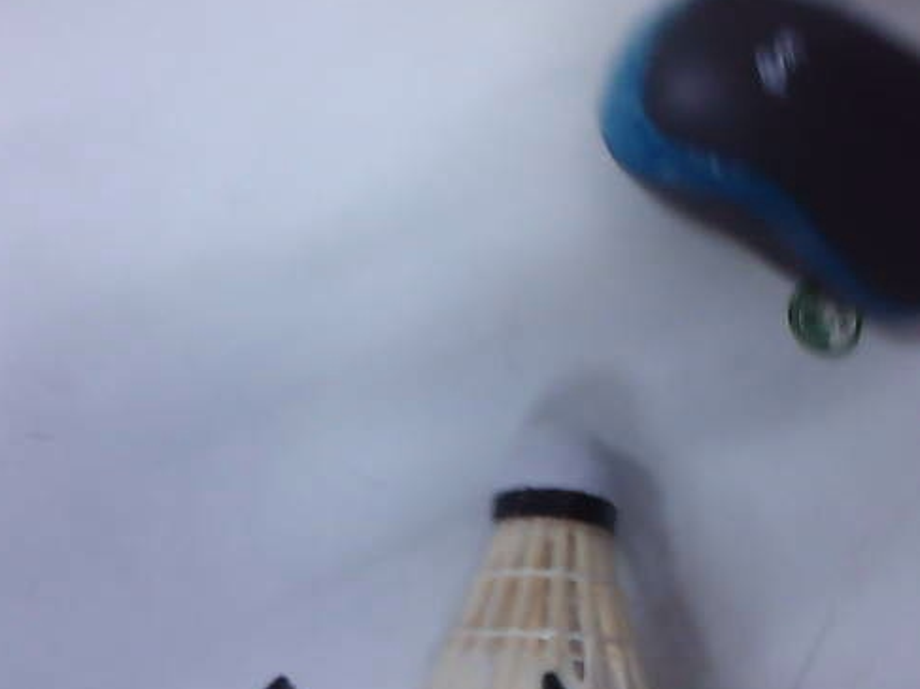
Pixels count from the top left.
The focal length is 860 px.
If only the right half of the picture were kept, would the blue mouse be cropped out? no
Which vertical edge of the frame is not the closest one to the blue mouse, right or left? left
